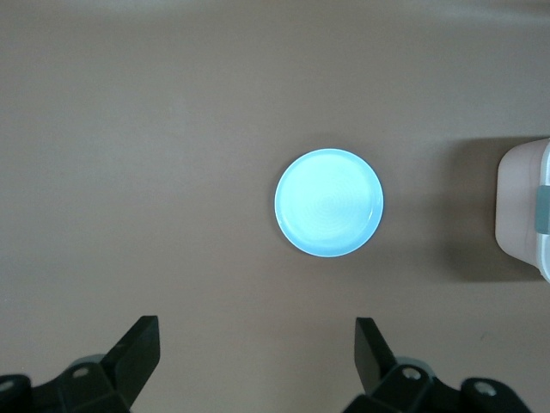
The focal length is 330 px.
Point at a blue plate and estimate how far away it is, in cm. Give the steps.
Position in the image: (329, 197)
Edges: (275, 203), (382, 203)
Size in pixels = 382 − 275 = 107 px
Real size ≈ 18.5 cm
Distance = focal length × real size / size in pixels = 330 × 18.5 / 107 = 57.1 cm
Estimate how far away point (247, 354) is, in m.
0.617
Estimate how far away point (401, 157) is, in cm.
58.2
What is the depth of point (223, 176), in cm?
58.4
